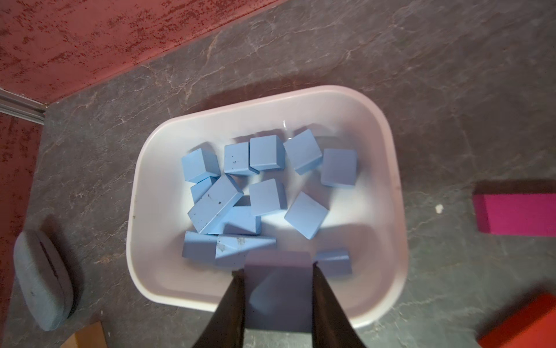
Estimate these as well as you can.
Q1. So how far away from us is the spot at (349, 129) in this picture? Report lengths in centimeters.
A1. approx. 18.6 centimeters

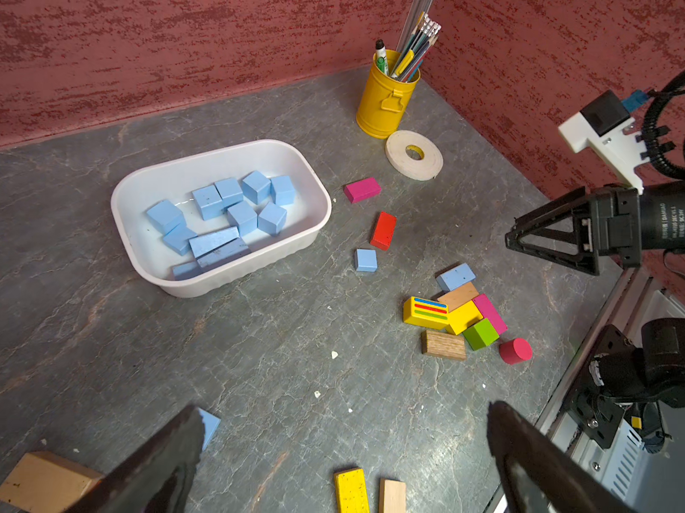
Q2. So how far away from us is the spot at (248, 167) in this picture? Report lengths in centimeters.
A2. approx. 44.2 centimeters

